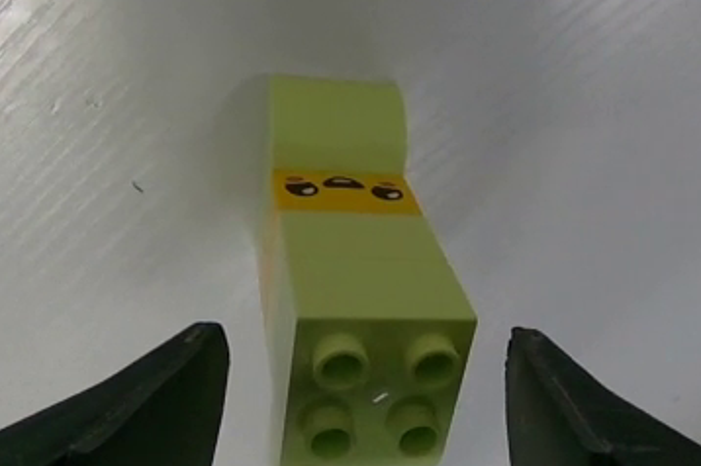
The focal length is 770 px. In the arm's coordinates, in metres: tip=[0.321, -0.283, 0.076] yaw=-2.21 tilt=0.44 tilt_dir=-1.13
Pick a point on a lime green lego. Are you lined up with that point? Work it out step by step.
Lime green lego: at (365, 300)
Where the gripper would land: (352, 345)
Error right in the image ≈ 0.002 m
Error up in the image ≈ 0.016 m
Image right, in the arm's axes = (cos(yaw), sin(yaw)) = (cos(-2.21), sin(-2.21)) = (-0.597, -0.803)
Image up, in the arm's axes = (-sin(yaw), cos(yaw)) = (0.803, -0.597)
Move = error right · image right + error up · image up = 0.002 · (-0.597, -0.803) + 0.016 · (0.803, -0.597) = (0.012, -0.011) m
Target = tip + move = (0.321, -0.283) + (0.012, -0.011) = (0.333, -0.294) m
Distance to move = √(0.012² + (-0.011)²) = 0.016 m
Lined up (within 0.02 m)? 0.016 < 0.02, so yes
